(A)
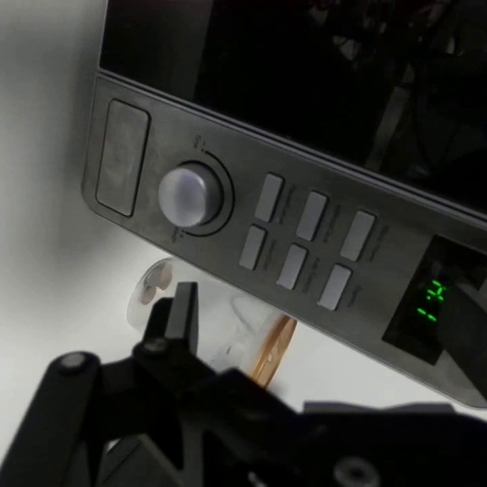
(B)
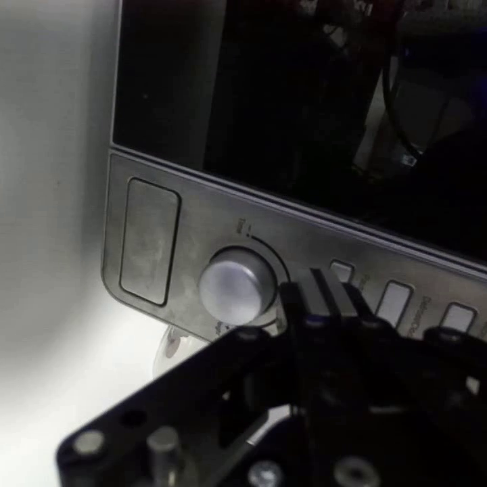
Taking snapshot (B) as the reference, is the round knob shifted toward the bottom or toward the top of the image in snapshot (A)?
toward the top

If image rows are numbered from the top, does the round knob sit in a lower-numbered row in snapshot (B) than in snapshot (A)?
no

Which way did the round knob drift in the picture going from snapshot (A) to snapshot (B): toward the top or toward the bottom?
toward the bottom

